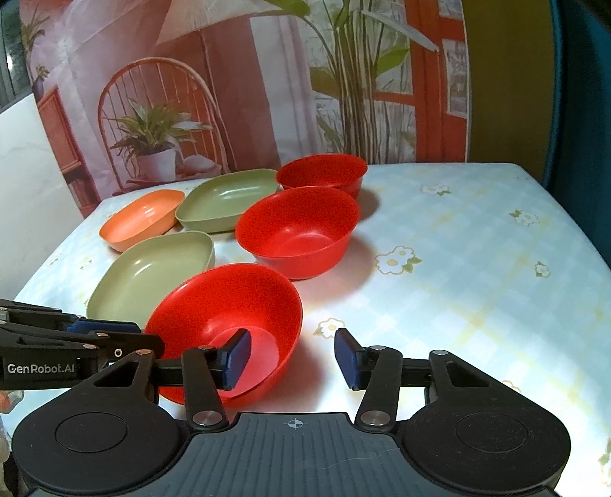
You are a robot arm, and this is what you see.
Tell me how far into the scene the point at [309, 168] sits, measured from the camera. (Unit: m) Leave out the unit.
0.391
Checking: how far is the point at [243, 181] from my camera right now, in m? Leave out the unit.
0.443
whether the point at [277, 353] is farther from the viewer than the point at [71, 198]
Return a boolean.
false
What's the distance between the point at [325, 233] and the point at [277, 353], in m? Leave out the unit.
0.154
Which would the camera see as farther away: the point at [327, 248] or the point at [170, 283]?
point at [170, 283]
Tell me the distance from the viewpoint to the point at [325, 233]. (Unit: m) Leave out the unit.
0.303
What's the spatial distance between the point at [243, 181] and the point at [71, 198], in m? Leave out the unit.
0.977
